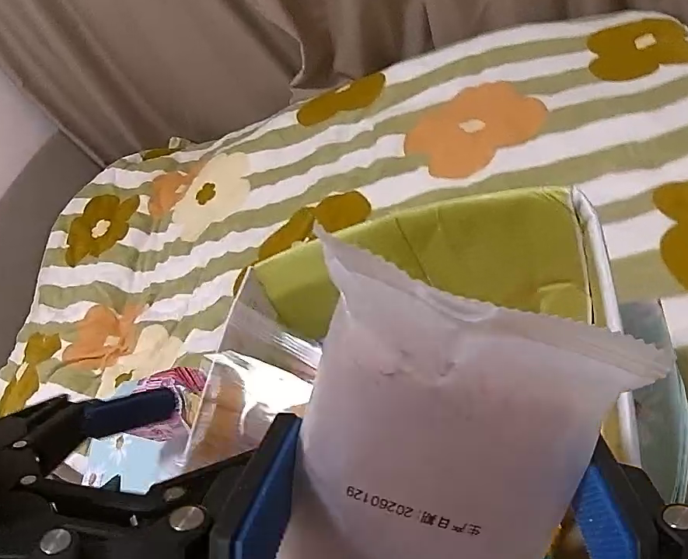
What's the range from the camera to the point at column 520, row 129 (millimeters)? A rough figure will do. Reply in plain English.

770 mm from the camera.

Find the depth of the point at column 364, row 390. Give it in millimeters. A rough figure will do. Reply in plain English.

Depth: 99 mm.

What's the distance to the point at column 417, row 8 from the camera position (millimeters)? A rough figure will do. Reply in plain English.

1176 mm.

Measure how far the point at column 386, row 162 and the point at column 417, row 8 are from each other. Give it in millimeters. A rough figure will do. Reply in plain English.

It comes to 610 mm.

Depth of the point at column 63, row 76 from the viewer (millimeters)? A rough figure will do. Reply in plain English.

Around 1383 mm.

what depth is the point at column 183, row 165 at
Give it in millimeters. A rough figure will do. Reply in plain English.

Estimated at 1501 mm.

